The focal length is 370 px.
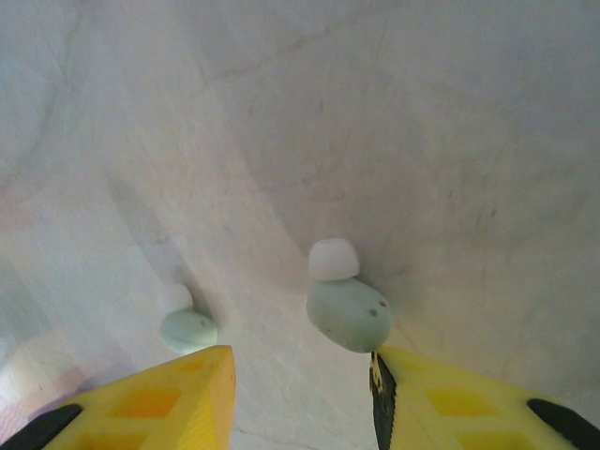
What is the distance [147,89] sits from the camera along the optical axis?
11.6 cm

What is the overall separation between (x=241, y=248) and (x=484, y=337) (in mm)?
70

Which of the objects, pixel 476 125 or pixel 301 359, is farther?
pixel 301 359

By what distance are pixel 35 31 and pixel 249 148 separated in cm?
11.1

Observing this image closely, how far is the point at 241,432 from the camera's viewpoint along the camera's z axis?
0.473 feet

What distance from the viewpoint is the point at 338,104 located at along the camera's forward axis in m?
0.084

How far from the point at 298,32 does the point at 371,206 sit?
43 mm

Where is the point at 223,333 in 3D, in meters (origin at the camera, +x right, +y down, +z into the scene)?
(-0.026, 0.038, 0.132)

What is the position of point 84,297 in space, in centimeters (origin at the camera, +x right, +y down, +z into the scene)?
(-10.7, 3.6, 18.6)

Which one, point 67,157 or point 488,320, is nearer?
point 488,320

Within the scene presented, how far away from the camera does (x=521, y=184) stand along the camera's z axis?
69mm

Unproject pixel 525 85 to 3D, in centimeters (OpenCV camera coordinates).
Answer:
(4.0, -2.5, 6.4)

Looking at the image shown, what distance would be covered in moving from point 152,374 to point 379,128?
0.070m

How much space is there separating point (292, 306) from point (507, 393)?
5.9cm

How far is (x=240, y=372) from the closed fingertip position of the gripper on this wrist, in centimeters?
4.9

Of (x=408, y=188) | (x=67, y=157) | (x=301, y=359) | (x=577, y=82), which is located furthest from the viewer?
(x=67, y=157)

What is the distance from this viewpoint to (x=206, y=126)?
0.353ft

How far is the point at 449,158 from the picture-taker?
74mm

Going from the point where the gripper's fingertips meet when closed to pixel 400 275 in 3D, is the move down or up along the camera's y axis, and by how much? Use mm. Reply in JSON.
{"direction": "up", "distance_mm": 23}

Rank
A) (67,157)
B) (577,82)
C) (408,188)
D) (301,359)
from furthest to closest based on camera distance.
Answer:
(67,157)
(301,359)
(408,188)
(577,82)

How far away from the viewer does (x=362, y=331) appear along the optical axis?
8.4 cm

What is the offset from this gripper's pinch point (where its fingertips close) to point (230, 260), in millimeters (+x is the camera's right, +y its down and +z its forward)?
(-23, -24, 26)

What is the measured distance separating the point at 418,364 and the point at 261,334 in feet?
0.189

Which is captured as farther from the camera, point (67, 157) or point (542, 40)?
point (67, 157)

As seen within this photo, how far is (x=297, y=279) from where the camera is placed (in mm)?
106

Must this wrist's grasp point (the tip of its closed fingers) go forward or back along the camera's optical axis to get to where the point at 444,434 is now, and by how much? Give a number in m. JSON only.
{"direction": "back", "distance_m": 0.038}

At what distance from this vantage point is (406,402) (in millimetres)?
64
